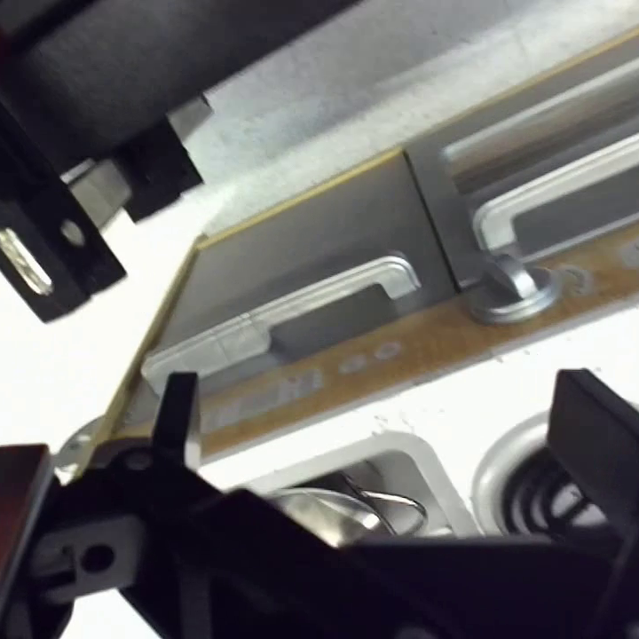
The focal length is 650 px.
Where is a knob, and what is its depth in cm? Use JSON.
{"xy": [517, 291], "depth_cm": 38.8}
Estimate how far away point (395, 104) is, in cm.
84.3
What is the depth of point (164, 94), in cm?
19.1
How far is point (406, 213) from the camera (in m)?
0.597
